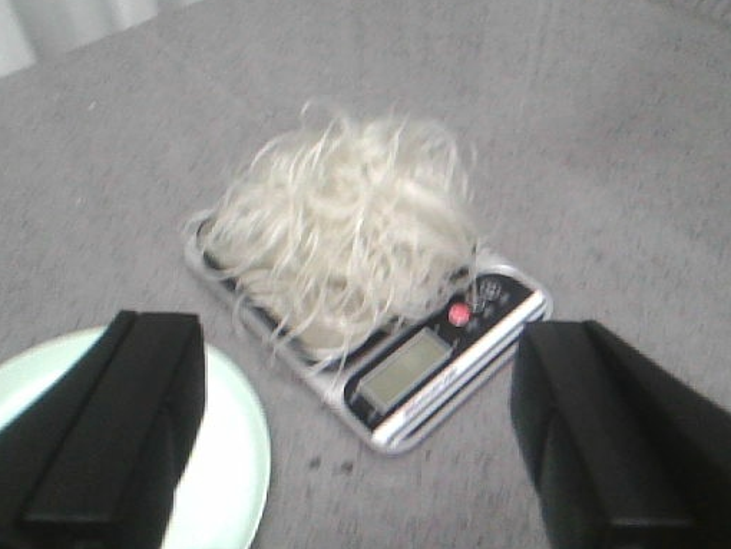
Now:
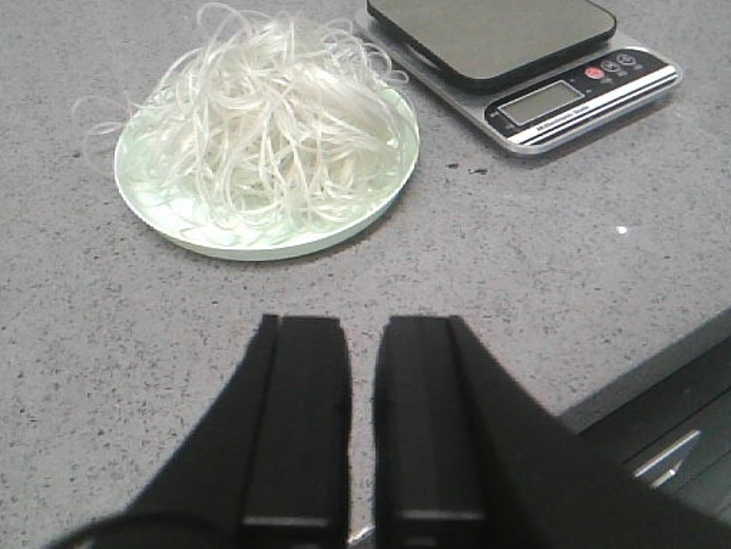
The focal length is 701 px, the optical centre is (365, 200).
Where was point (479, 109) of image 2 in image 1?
[337, 385]
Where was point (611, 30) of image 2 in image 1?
[470, 253]
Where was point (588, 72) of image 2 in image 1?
[453, 312]
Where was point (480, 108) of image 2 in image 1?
[339, 383]
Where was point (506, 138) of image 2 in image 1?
[371, 432]
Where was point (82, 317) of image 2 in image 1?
out of view
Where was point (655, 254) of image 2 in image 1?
out of view
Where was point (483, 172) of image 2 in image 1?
[349, 470]
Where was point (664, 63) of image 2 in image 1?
[531, 290]
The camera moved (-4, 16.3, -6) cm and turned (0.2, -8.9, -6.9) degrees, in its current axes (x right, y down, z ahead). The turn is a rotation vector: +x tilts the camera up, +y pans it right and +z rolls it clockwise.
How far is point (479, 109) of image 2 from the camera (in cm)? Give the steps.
Same point in image 1: (337, 385)
Lens distortion: small
With the camera's turn undone = (337, 385) rotated by (-0.2, 8.9, 6.9) degrees = (424, 390)
Disparity in y = 390 − 109 = 281 px
Pixels from centre = 390 − 200 = 190 px
Depth = (focal length × move down − pixels from centre × move ahead) / disparity = (701 × 16.3 − 190 × (-6)) / 281 = (11426.3 − (-1140)) / 281 = 12566.3 / 281 = 44.7 cm
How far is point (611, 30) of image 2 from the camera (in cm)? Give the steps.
Same point in image 1: (470, 253)
Lens distortion: small
With the camera's turn undone = (470, 253) rotated by (-0.2, 8.9, 6.9) degrees = (577, 277)
Disparity in y = 277 − 30 = 247 px
Pixels from centre = 277 − 200 = 77 px
Depth = (focal length × move down − pixels from centre × move ahead) / disparity = (701 × 16.3 − 77 × (-6)) / 247 = (11426.3 − (-462)) / 247 = 11888.3 / 247 = 48.1 cm
